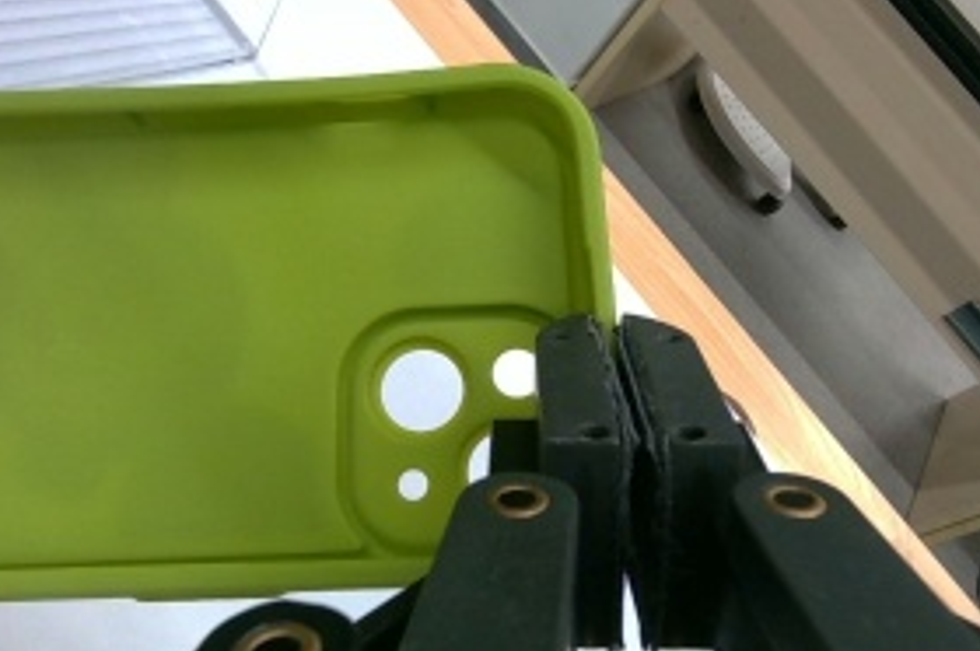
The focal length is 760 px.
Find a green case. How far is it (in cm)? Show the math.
Pixel: (127, 274)
Edges: (187, 89), (213, 592)
Apparent size = √((213 - 187)² + (592 - 89)²) = 504 px
Physical size ≈ 6.5 cm
Depth = focal length · physical size / apparent size = 760 · 6.5 / 504 = 9.8 cm
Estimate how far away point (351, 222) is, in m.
0.102
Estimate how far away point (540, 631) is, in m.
0.052
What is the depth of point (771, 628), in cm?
6.0
